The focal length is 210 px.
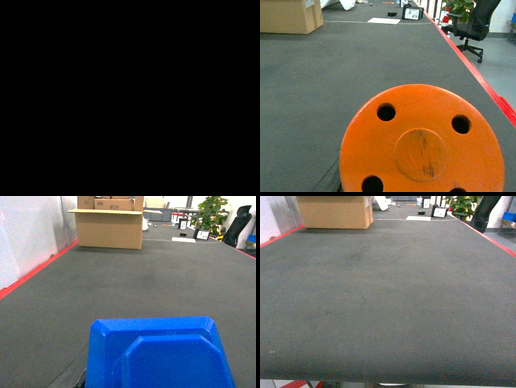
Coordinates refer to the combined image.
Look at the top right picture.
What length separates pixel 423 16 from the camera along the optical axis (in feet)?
5.508

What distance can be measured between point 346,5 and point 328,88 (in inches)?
57.55

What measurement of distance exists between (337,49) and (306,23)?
33.3cm

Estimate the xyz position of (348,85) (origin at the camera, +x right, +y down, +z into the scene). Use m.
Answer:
(-0.127, -0.033, 0.660)

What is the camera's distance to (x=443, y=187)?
7.0cm

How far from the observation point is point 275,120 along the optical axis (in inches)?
19.34

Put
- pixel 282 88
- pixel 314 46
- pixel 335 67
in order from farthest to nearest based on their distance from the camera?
pixel 314 46 > pixel 335 67 > pixel 282 88

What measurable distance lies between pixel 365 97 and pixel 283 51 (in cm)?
54.5

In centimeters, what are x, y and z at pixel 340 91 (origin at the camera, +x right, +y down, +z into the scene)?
(-14.3, -1.4, 62.3)

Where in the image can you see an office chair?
(476, 15)

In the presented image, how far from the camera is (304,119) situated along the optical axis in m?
0.498

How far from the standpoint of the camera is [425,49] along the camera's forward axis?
99.9 cm

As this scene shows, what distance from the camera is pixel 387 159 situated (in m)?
0.070

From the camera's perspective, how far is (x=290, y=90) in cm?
61.9

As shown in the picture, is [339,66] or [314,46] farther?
[314,46]

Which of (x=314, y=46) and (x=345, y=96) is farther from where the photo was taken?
(x=314, y=46)

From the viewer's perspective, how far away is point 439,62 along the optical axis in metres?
0.869

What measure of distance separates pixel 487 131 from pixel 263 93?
2.165 feet
